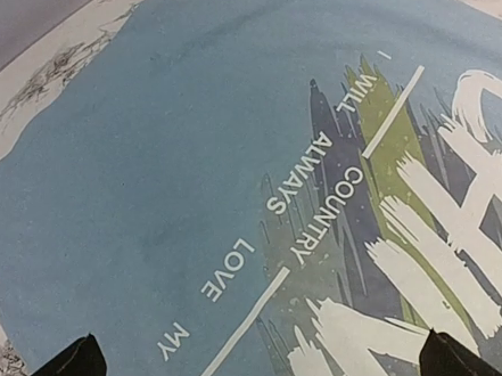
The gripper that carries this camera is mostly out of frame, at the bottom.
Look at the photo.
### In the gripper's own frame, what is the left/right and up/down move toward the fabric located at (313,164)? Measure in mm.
Right by 36 mm, down by 21 mm.

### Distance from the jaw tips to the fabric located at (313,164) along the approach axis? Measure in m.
Roughly 0.173 m.

